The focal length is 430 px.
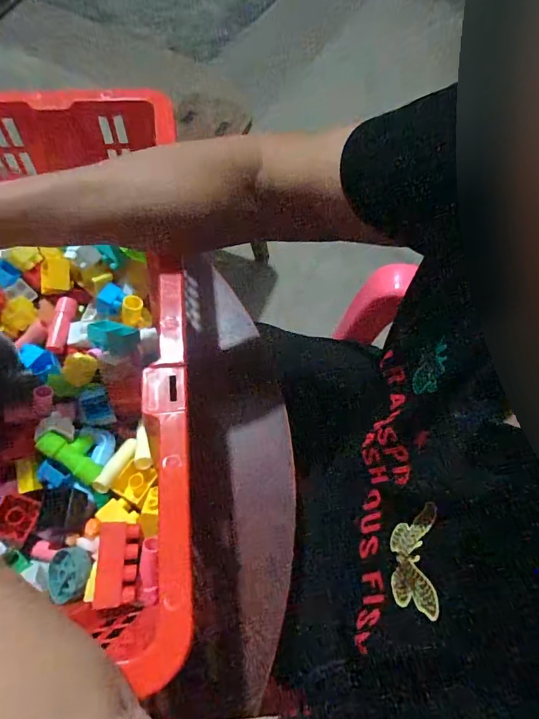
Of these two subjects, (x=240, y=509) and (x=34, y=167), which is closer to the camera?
(x=240, y=509)

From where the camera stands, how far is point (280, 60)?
43.0 cm

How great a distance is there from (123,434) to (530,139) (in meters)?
0.39

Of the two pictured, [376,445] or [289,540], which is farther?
[289,540]

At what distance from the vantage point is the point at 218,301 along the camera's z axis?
493 millimetres

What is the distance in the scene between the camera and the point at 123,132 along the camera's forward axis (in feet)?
1.43

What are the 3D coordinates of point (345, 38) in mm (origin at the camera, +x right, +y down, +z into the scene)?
(76, -322, 424)

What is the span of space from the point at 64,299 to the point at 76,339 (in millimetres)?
45

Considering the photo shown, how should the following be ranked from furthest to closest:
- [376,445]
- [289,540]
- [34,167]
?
[34,167] > [289,540] > [376,445]

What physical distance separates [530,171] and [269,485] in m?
0.33

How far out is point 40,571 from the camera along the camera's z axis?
34.5 cm

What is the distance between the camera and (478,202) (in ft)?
0.86

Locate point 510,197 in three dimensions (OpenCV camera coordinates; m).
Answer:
(0.145, -0.097, 0.254)

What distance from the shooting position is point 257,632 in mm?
345

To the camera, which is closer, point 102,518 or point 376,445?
point 376,445

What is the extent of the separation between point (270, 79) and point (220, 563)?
0.48 metres

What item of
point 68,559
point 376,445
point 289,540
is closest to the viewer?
point 376,445

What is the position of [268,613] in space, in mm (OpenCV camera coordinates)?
(-1, 208, 356)

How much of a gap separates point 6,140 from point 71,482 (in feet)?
1.11

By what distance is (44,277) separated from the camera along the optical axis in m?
0.44

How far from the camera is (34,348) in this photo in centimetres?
41.2

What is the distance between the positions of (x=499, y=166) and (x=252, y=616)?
37.1 centimetres

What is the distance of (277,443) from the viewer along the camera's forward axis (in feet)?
1.41
